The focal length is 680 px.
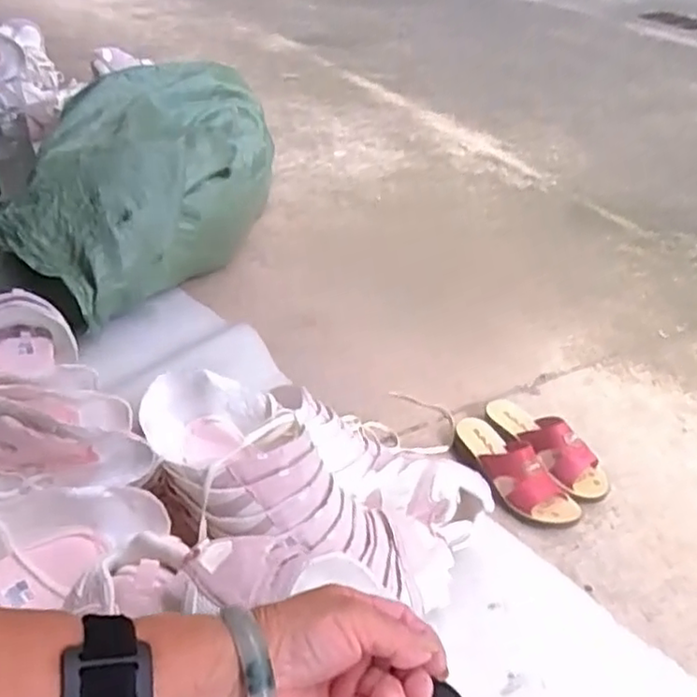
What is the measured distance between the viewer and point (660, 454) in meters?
1.13

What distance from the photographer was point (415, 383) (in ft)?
3.94

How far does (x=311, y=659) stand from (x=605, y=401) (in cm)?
102.6

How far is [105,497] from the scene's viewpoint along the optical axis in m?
0.70

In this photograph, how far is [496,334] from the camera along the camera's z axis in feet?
4.37

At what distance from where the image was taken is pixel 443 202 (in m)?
1.86

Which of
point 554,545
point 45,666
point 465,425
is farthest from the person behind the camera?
point 465,425

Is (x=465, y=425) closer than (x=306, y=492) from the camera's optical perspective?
No

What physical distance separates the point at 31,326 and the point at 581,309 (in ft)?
3.54

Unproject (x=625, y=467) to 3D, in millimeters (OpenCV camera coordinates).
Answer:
(445, 191, 1092)

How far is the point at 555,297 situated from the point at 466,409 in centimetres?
44.9

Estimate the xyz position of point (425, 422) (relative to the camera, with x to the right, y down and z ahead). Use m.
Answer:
(0.130, 0.125, 1.145)

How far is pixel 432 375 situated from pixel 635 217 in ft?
3.24

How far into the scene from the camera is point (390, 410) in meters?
1.16

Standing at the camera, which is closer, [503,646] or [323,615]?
[323,615]

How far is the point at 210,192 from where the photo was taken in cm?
127.7

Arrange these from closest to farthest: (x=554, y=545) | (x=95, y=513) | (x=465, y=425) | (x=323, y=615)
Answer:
(x=323, y=615) < (x=95, y=513) < (x=554, y=545) < (x=465, y=425)

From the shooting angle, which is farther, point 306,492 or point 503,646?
point 503,646

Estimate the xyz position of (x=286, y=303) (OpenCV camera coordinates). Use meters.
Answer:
(-0.128, -0.093, 1.400)

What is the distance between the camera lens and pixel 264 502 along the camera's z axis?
70.9 cm

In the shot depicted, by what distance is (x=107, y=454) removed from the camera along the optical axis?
73.2cm

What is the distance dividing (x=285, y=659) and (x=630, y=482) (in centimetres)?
89.1

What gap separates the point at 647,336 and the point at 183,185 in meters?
0.98
